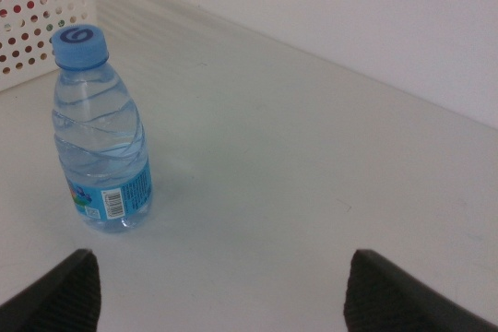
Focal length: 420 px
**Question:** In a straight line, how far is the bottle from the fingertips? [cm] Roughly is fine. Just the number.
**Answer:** 19

